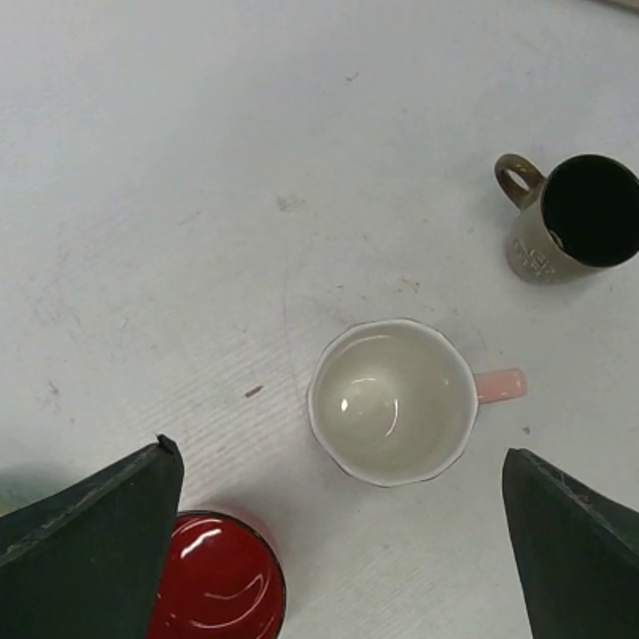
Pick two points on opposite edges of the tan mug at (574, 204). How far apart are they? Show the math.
Actual size ≈ 6.8 cm
Opposite edges: (568, 160), (585, 274)
Apparent size = √((585 - 568)² + (274 - 160)²) = 115 px
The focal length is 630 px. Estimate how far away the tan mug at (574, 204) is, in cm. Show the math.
Depth = focal length · actual size / apparent size = 630 · 6.8 / 115 = 37.3 cm
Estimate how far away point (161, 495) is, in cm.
13.7
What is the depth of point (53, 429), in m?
0.388
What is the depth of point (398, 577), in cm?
40.6
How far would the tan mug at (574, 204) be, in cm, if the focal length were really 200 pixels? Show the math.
Depth = focal length · actual size / apparent size = 200 · 6.8 / 115 = 11.8 cm
